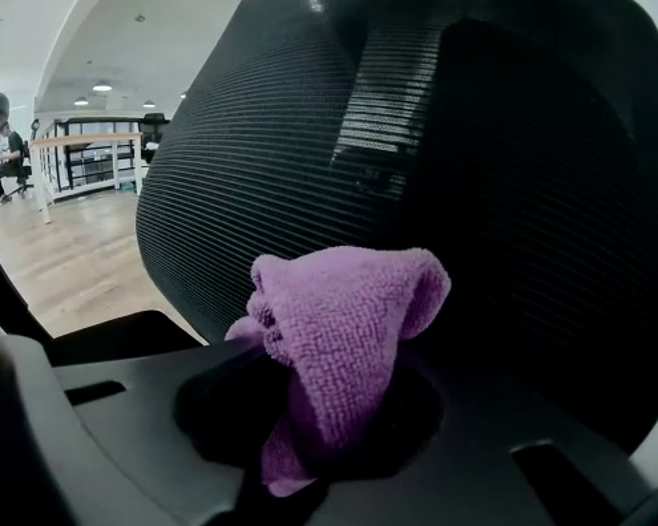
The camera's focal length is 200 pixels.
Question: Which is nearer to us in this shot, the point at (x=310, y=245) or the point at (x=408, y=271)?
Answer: the point at (x=408, y=271)

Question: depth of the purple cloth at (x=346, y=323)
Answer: 2.8 inches

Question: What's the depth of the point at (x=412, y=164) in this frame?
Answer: 3.4 inches

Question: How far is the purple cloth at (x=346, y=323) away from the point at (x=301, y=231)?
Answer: 2.2 inches

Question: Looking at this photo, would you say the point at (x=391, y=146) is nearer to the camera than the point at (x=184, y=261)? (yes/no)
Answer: yes

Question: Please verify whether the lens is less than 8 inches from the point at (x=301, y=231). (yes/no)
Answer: yes

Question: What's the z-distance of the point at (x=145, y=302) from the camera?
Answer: 27.3 inches

